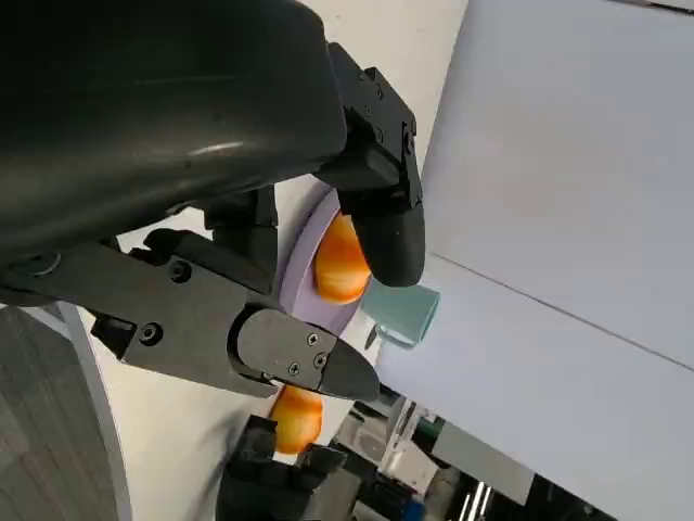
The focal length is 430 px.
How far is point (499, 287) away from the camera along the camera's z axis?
696mm

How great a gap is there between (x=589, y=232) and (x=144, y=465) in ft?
1.896

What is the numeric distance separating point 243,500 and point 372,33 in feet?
1.365

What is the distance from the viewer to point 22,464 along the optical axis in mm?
1171

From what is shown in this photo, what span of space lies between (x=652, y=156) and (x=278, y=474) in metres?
0.544

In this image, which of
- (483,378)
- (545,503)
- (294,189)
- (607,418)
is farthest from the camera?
(545,503)

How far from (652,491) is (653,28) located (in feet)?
2.363

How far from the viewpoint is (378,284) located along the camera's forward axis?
621 millimetres

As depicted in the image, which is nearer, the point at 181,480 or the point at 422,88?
the point at 181,480

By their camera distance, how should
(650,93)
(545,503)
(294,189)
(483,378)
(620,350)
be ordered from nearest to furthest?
(294,189)
(650,93)
(620,350)
(483,378)
(545,503)

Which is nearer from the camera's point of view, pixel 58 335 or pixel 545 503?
pixel 58 335

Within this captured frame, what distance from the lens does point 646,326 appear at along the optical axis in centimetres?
59.4

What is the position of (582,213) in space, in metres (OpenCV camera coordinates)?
(0.311, -0.066, 0.574)

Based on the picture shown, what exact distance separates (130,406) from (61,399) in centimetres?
122.5

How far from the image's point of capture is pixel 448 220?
27.24 inches

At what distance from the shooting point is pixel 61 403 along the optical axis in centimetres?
120.8

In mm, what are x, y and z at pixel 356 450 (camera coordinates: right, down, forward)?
(28, 1562, 3514)

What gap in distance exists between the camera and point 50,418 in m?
1.194

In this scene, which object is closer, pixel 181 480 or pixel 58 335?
pixel 181 480

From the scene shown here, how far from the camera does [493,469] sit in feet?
5.174

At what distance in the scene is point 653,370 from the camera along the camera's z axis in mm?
618

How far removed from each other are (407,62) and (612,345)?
20.10 inches

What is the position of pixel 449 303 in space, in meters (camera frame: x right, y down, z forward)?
(0.173, 0.074, 0.769)
